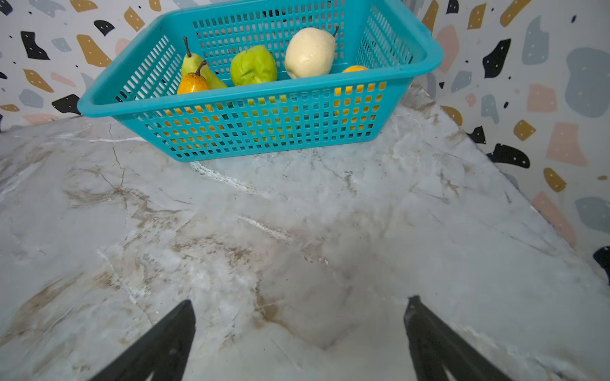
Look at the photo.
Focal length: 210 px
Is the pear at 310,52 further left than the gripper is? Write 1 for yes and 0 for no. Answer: 0
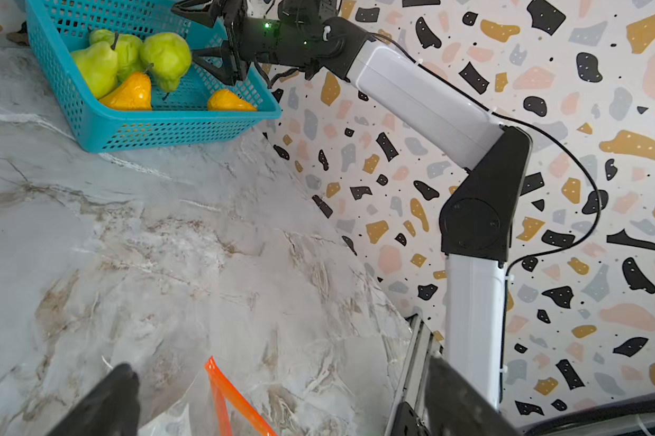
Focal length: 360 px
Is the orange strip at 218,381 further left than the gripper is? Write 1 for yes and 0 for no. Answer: 1
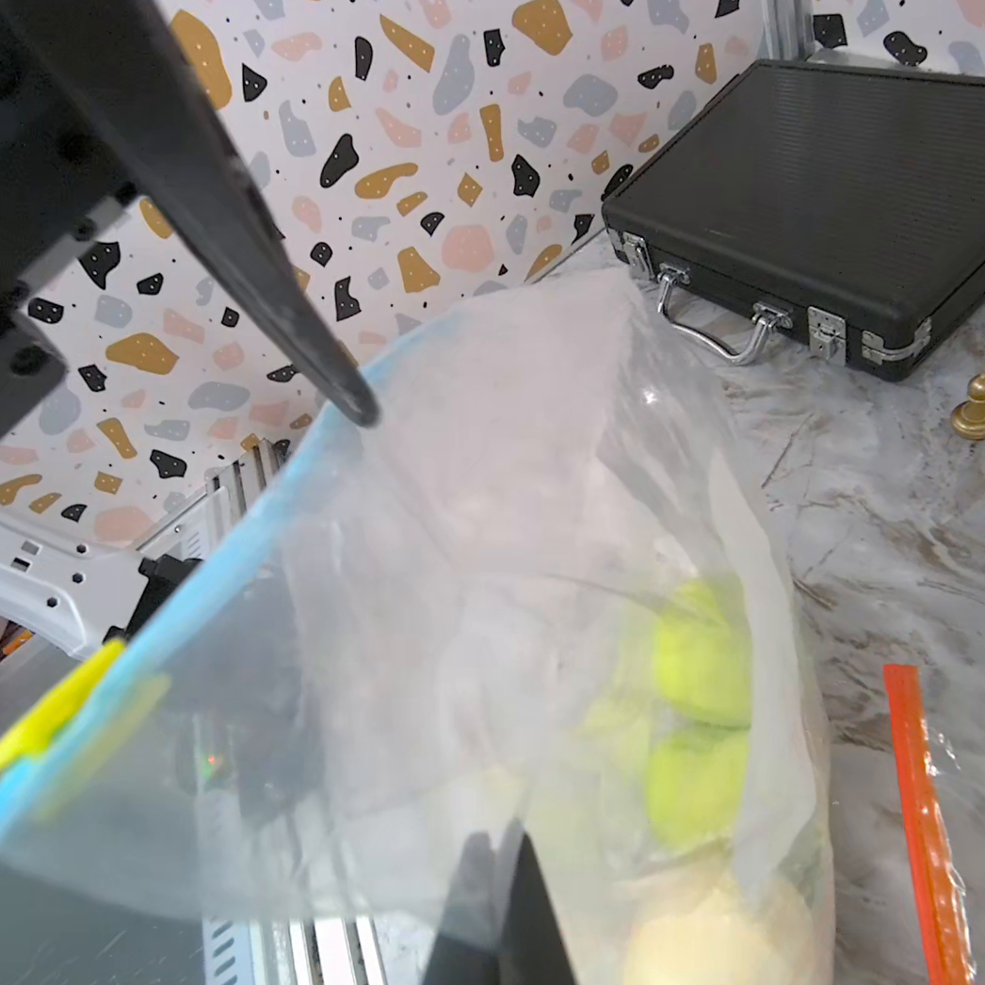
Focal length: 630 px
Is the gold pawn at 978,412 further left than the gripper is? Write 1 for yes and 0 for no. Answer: 0
